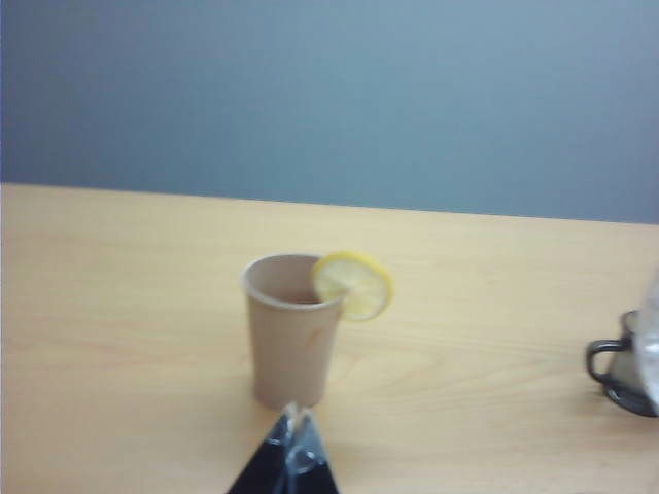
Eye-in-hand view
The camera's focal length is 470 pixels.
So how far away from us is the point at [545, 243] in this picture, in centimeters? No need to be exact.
66cm.
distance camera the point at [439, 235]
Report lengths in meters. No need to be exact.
0.65m.
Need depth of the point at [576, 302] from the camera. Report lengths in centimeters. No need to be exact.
51cm.
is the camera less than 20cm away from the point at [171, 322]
No.
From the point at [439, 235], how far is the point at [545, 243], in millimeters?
149mm.
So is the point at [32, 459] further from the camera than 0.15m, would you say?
Yes.
